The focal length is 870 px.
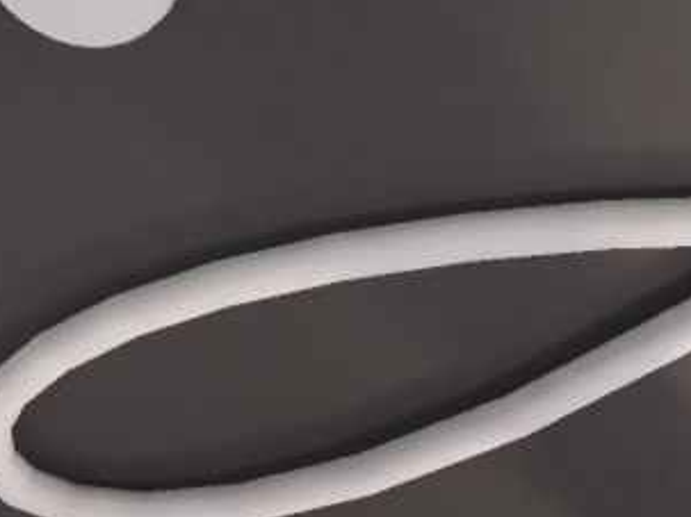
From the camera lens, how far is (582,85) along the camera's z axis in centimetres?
9.3

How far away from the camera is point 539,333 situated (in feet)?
0.36

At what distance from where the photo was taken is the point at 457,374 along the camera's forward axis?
114 mm

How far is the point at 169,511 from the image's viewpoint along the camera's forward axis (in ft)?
0.41

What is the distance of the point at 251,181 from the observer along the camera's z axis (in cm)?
10.2

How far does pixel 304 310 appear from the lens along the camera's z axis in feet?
0.36

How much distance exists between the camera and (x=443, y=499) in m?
0.13

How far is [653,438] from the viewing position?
11.7cm
